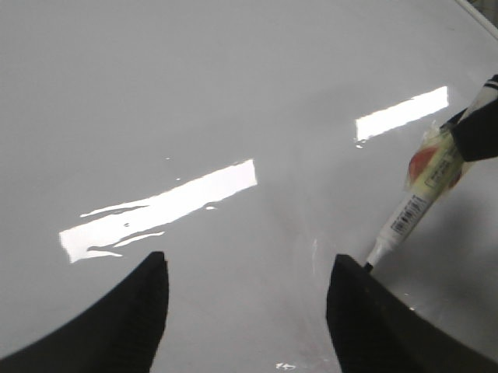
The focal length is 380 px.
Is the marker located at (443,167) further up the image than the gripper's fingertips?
Yes.
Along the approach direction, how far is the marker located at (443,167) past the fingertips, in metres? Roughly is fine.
Around 0.10 m.
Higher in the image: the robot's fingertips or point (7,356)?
The robot's fingertips.
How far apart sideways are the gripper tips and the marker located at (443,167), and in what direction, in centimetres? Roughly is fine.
Right 11 cm.
